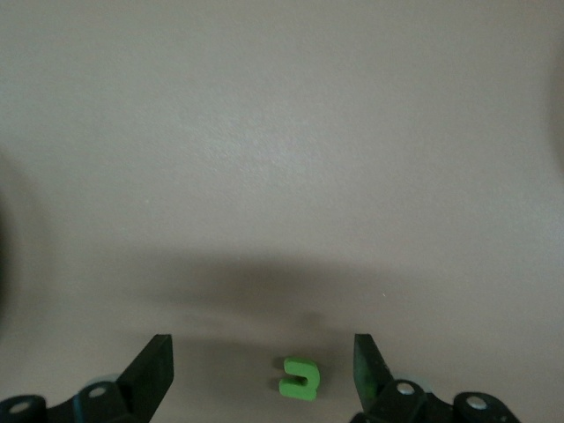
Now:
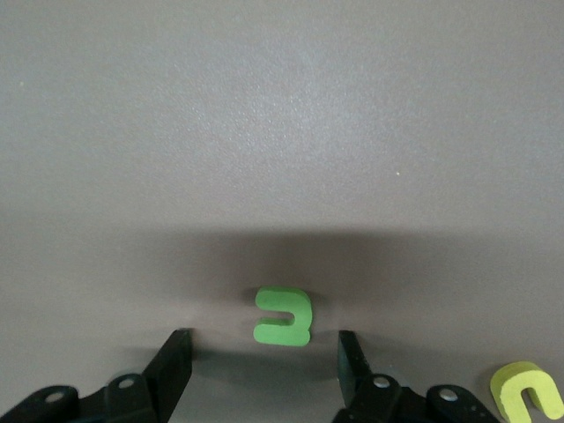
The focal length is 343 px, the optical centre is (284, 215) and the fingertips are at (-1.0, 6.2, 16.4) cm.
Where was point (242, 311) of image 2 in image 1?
[272, 372]
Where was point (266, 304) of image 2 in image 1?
[291, 370]
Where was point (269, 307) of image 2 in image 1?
[293, 373]
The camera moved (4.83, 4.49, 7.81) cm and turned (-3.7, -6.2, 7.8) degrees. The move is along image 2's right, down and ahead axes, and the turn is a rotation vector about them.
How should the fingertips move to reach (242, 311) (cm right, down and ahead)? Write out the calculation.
Same point in image 1: (272, 372)
Lens distortion: small
Without the rotation = (272, 372) rotated by (3.7, 6.2, -7.8) degrees = (328, 344)
Shift in x = 328 - 242 = 86 px
Pixels from centre = 328 - 284 = 44 px
Depth = (focal length × move right - pixels from centre × move ahead) / shift = (343 × 4.83 - 44 × 7.81) / 86 = (1656.69 - 343.64) / 86 = 1313.05 / 86 = 15.3 cm
Right of the camera = (x - centre x) × depth / focal length = (242 - 284) × 15.3 / 343 = -1.9 cm
Down from the camera = (y - centre y) × depth / focal length = (311 - 215) × 15.3 / 343 = 4.3 cm
From the fingertips = (right, down, depth) - fingertips = (-1.9, 4.3, 15.3) - (-1.0, 6.2, 16.4) = (-0.9, -1.9, -1.1) cm
Would closing now pinch that exact spot? no
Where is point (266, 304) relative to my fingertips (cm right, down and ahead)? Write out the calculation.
Same point in image 1: (291, 370)
Lens distortion: small
Without the rotation = (291, 370) rotated by (3.7, 6.2, -7.8) degrees = (347, 341)
Shift in x = 347 - 266 = 81 px
Pixels from centre = 347 - 284 = 63 px
Depth = (focal length × move right - pixels from centre × move ahead) / shift = (343 × 4.83 - 63 × 7.81) / 81 = (1656.69 - 492.03) / 81 = 1164.66 / 81 = 14.4 cm
Right of the camera = (x - centre x) × depth / focal length = (266 - 284) × 14.4 / 343 = -0.8 cm
Down from the camera = (y - centre y) × depth / focal length = (304 - 215) × 14.4 / 343 = 3.7 cm
From the fingertips = (right, down, depth) - fingertips = (-0.8, 3.7, 14.4) - (-1.0, 6.2, 16.4) = (0.2, -2.5, -2.0) cm
Would closing now pinch that exact spot? no
